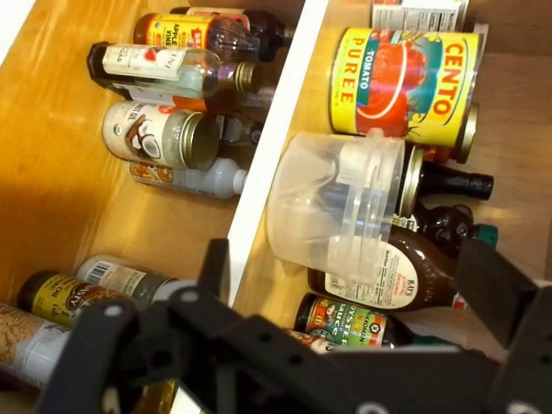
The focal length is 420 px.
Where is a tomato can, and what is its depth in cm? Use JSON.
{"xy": [405, 72], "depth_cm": 35.4}
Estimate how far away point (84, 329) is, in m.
0.10
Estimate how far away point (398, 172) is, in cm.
28.7
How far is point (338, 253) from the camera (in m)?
0.28
